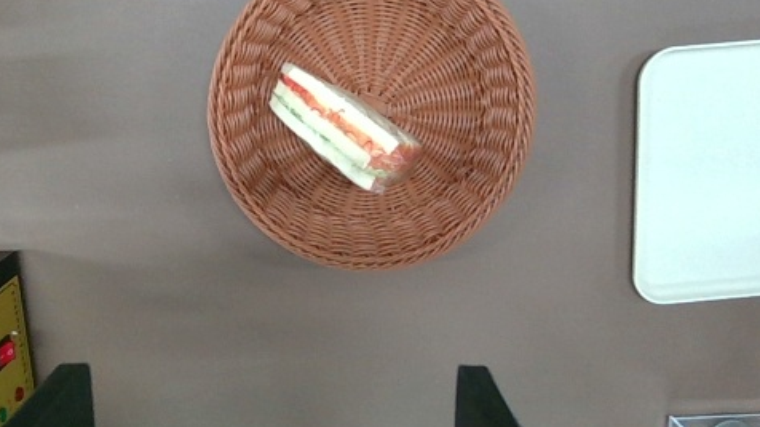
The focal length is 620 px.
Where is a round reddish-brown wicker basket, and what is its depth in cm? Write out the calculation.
Location: (451, 24)
Edges: (237, 17), (504, 196)
Size in pixels = sqrt((504 - 237)^2 + (196 - 17)^2) = 321 px
Physical size ≈ 29.1 cm
Distance = focal length * physical size / size in pixels = 620 * 29.1 / 321 = 56.2 cm
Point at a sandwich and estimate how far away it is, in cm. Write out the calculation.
Location: (342, 130)
Edges: (316, 153), (357, 99)
Size in pixels = sqrt((357 - 316)^2 + (153 - 99)^2) = 68 px
Physical size ≈ 5.7 cm
Distance = focal length * physical size / size in pixels = 620 * 5.7 / 68 = 52.0 cm
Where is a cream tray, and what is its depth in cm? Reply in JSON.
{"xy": [735, 170], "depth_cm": 62.5}
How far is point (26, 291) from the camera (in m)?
0.653
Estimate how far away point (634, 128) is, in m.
0.618
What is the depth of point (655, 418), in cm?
68.7
